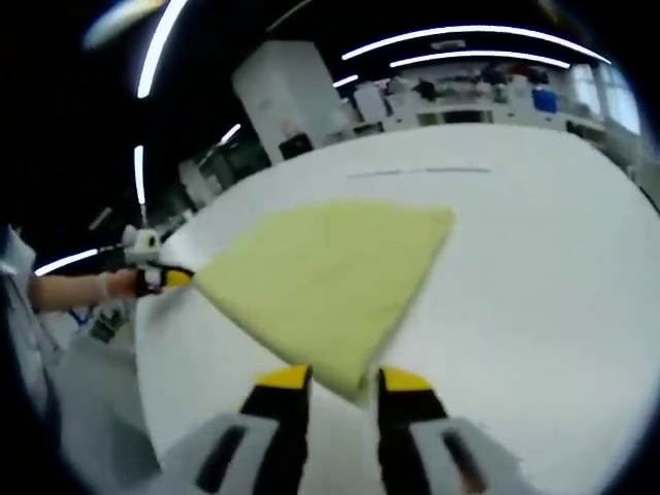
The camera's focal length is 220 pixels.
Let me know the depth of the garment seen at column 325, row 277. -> 211mm
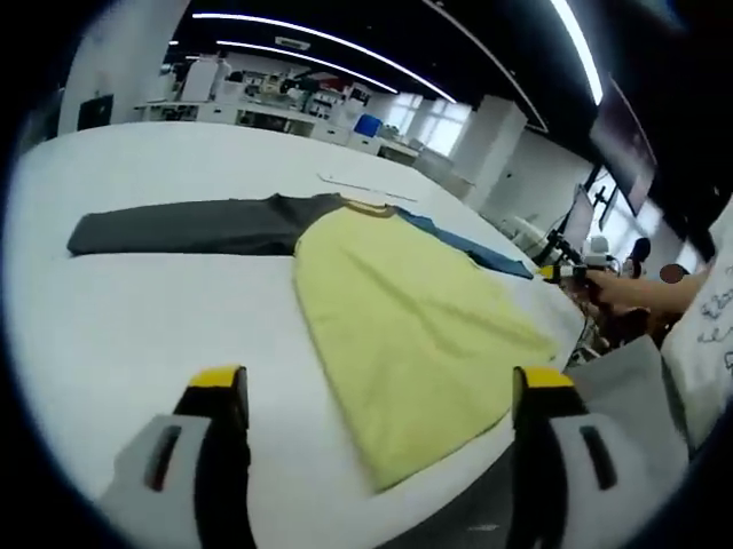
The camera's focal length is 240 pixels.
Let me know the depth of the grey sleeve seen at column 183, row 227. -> 215mm
